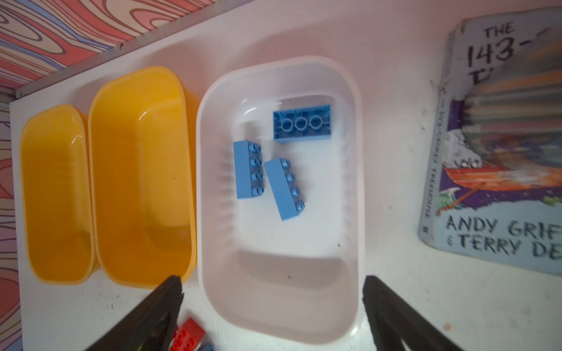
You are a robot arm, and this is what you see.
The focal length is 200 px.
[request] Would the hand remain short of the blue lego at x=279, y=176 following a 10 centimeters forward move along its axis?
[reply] yes
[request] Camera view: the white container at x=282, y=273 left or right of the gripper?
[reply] right
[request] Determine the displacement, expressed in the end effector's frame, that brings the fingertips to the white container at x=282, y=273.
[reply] 1.7 centimeters to the right, 12.6 centimeters down, 10.6 centimeters forward
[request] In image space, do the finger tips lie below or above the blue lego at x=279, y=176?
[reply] below
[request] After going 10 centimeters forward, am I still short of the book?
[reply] no
